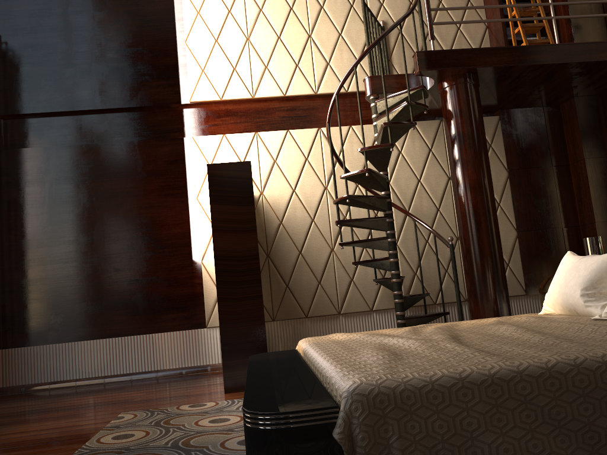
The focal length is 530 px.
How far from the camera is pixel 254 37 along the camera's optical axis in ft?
16.6

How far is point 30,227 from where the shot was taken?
469cm

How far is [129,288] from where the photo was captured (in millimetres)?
4692

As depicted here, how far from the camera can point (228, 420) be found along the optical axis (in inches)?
104

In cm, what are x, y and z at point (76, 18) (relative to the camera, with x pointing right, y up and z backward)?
(-215, 198, -497)

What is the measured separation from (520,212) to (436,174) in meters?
0.89

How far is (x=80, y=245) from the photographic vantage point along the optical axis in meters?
4.70

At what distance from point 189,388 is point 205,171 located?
199cm

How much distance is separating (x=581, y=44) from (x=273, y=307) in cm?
336

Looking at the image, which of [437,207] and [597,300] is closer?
[597,300]

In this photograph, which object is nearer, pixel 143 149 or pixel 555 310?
pixel 555 310

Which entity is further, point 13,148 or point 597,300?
point 13,148

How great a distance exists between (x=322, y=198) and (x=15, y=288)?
9.33 feet

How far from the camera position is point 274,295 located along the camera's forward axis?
476 cm

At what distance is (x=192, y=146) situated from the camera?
192 inches

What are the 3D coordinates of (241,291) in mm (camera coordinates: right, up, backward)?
(-418, -430, -3544)

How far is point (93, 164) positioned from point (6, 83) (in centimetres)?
110

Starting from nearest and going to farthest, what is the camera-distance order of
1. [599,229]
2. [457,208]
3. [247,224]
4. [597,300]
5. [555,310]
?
[597,300] < [555,310] < [247,224] < [457,208] < [599,229]

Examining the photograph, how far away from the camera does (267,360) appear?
230 cm

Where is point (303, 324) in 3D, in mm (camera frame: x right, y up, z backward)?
(3, -880, -4772)

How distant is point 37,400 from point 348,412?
11.6 ft

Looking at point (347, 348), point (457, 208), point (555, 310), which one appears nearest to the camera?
point (347, 348)

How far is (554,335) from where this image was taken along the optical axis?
1.70 metres
